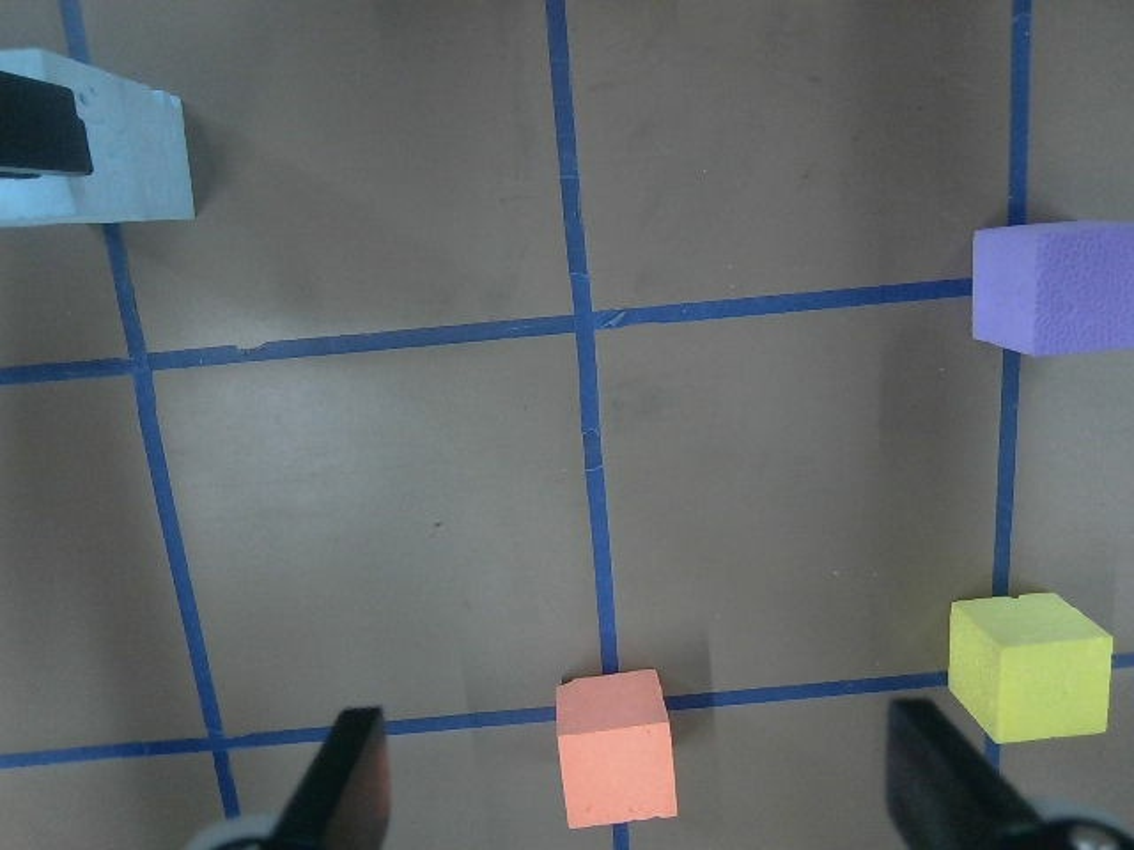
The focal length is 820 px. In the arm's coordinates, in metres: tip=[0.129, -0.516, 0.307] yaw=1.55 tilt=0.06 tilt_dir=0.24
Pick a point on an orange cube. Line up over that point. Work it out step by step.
Orange cube: at (612, 721)
Going straight down, the gripper lands at: (584, 436)
Gap right in the image ≈ 0.010 m
Gap up in the image ≈ -0.151 m
Image right, in the arm's axes = (cos(yaw), sin(yaw)) = (cos(1.55), sin(1.55)) = (0.021, 1.000)
Image up, in the arm's axes = (-sin(yaw), cos(yaw)) = (-1.000, 0.021)
Move = gap right * image right + gap up * image up = 0.010 * (0.021, 1.000) + (-0.151) * (-1.000, 0.021) = (0.151, 0.007) m
Goal = tip + move = (0.129, -0.516) + (0.151, 0.007) = (0.280, -0.509) m
Distance to move = sqrt(0.151^2 + 0.007^2) = 0.151 m
Lined up before moving (within 0.02 m)? 0.151 >= 0.02, so no
